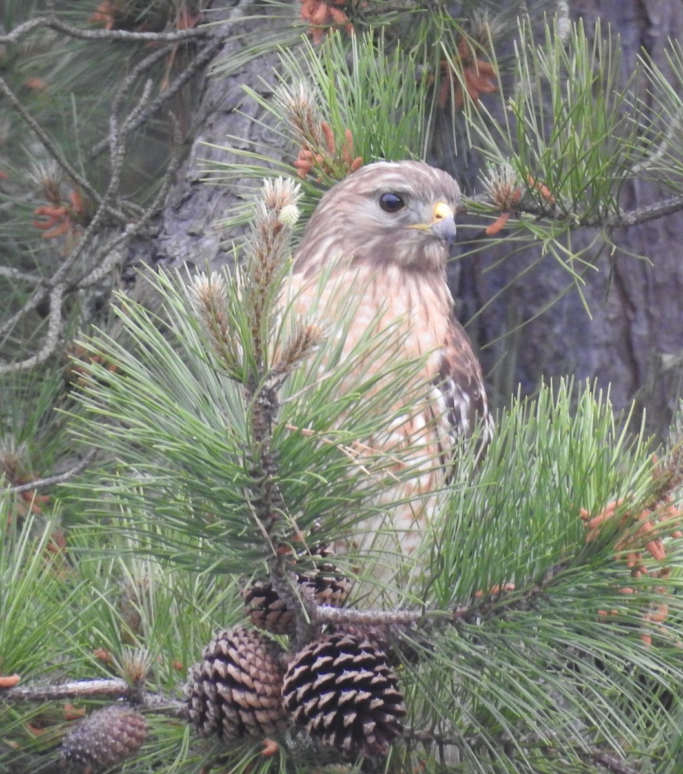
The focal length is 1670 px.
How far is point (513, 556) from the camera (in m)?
0.73
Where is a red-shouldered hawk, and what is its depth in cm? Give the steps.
Location: (407, 303)
Edge pixels: (366, 167), (416, 545)
Size in the image = √((416 - 366)² + (545 - 167)²) = 381 px
Real size ≈ 23.6 cm
Depth = focal length · real size / size in the image = 1670 · 23.6 / 381 = 103.4 cm
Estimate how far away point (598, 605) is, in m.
0.72
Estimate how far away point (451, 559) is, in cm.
73.9
